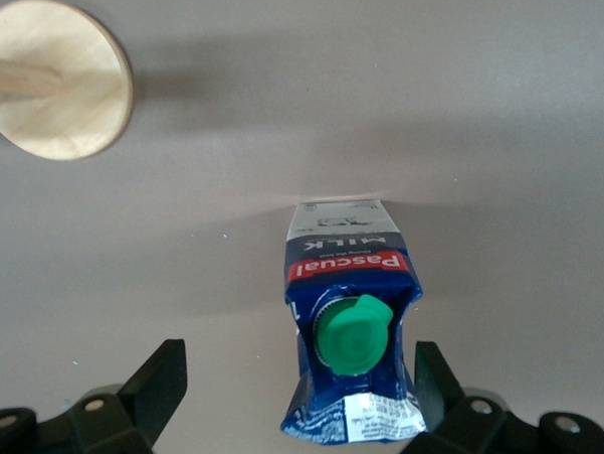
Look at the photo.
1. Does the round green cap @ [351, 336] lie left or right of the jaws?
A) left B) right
B)
